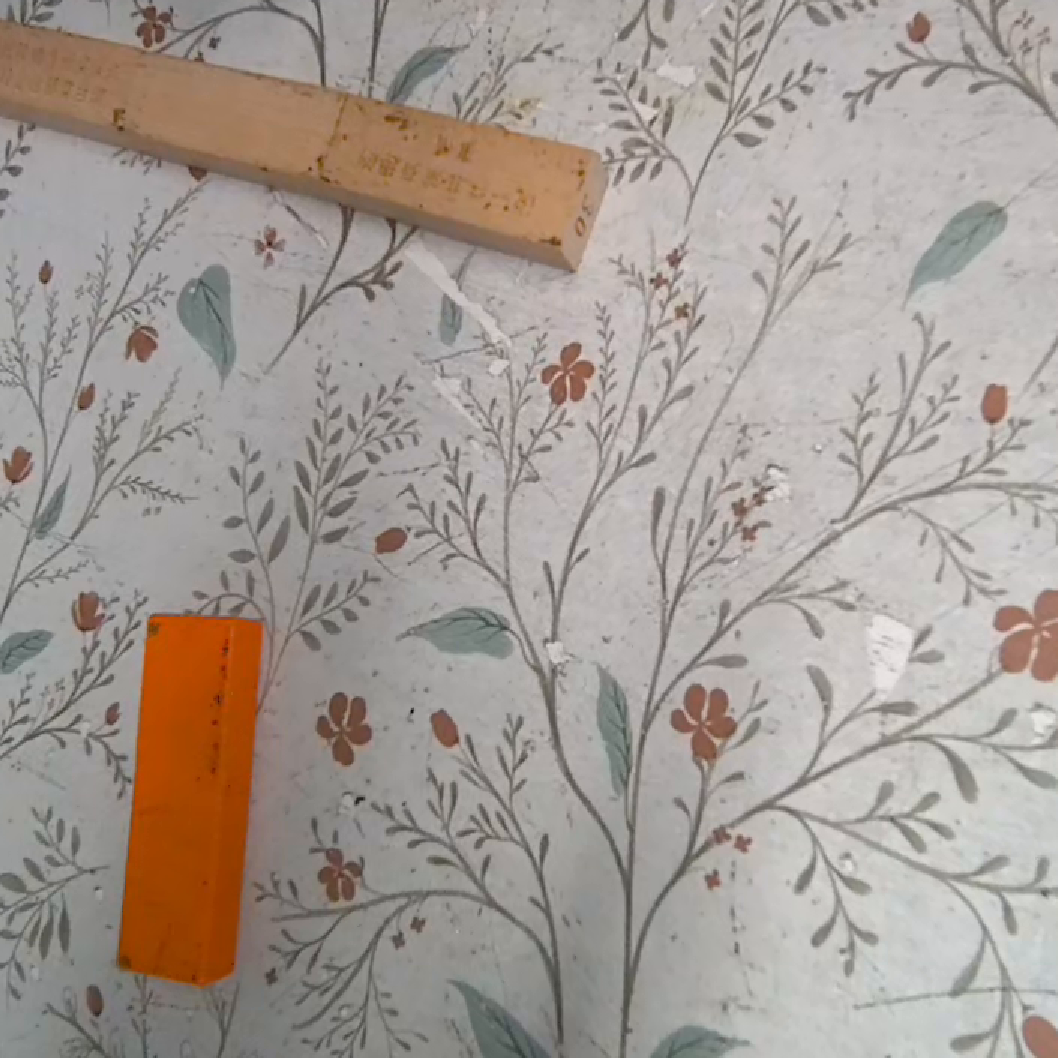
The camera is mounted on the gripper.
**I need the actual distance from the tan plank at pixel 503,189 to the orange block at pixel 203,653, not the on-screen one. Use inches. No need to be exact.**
5in

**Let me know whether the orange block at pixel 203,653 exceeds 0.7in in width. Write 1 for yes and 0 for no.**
1

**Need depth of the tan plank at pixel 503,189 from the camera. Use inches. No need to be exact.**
10in

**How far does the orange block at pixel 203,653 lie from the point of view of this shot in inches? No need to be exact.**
11in

